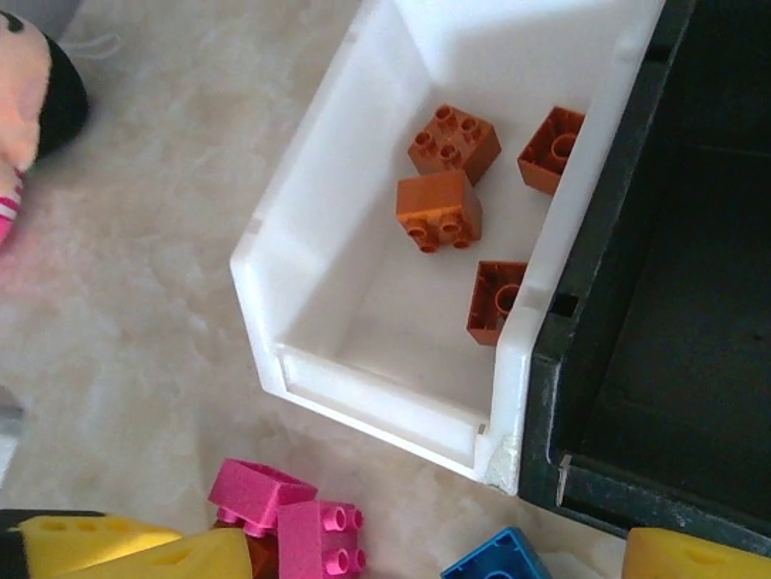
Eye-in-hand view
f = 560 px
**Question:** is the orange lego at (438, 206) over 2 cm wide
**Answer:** Yep

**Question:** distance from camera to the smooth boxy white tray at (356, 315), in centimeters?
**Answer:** 27.5 cm

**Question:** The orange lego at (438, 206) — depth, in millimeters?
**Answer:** 241 mm

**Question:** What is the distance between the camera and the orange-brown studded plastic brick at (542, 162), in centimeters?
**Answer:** 25.1 cm

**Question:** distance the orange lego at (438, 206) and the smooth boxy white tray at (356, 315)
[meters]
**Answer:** 0.070 m

